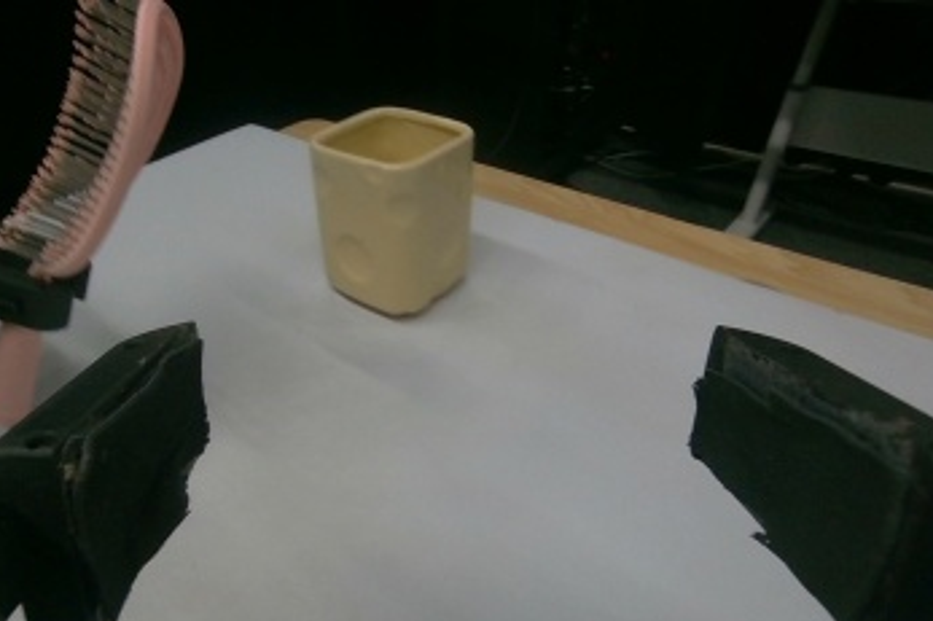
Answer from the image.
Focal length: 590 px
### If a second camera were placed far out along the first camera's view direction, facing back at it, which object would it see as more distant, the brush located at (103, 127) or the cup located at (396, 208)?
the brush

### Suppose both were swapped for identical balls at the same spots. Which ball would appear larger, the brush located at (103, 127) or the cup located at (396, 208)?
the brush

### If a card slides sideways across the lens and the cup located at (396, 208) is still visible after the brush located at (103, 127) is hidden, which side did the card come from, left or right?
left

### Exchanging the cup located at (396, 208) with the brush located at (103, 127), does the cup located at (396, 208) travel toward the image's right or left side?
left

